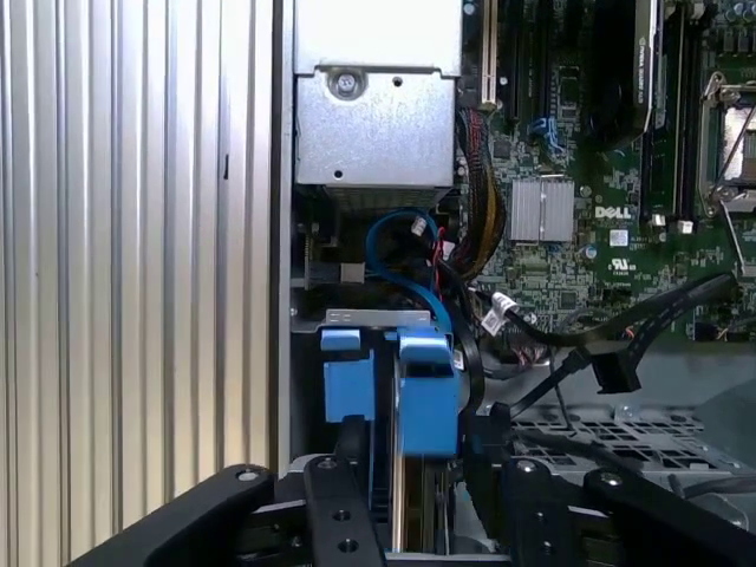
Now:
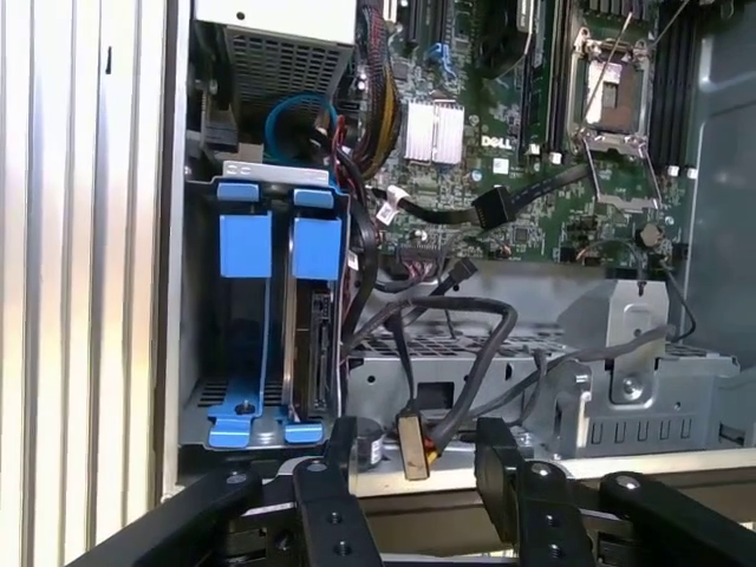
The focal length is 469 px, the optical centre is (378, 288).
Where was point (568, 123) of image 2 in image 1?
[700, 183]
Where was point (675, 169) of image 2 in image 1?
out of view
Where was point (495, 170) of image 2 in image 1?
[612, 243]
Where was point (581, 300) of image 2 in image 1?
[726, 396]
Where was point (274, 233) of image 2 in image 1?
[377, 371]
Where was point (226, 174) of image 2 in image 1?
[329, 321]
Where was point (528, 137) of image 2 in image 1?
[651, 205]
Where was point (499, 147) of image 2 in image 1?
[616, 217]
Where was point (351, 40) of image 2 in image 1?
[449, 182]
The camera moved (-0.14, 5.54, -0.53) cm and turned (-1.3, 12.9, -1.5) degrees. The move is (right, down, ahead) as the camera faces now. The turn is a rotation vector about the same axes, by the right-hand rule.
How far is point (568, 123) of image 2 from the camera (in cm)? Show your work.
Same point in image 1: (700, 183)
Lens distortion: small
Corrected for the turn = (700, 183) rotated by (1.3, -12.9, 1.5) degrees = (567, 191)
Disparity in y = 191 − 123 = 68 px
Pixels from centre = 191 − 288 = -97 px
Depth = (focal length × move down − pixels from centre × move ahead) ÷ disparity = (469 × 5.54 − (-97) × (-0.53)) ÷ 68 = (2598.26 − 51.41) ÷ 68 = 2546.85 ÷ 68 = 37.5 cm
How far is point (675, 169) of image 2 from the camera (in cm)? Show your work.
Same point in image 1: out of view, so can't triangulate
Depth by eye ≈ 38.6 cm
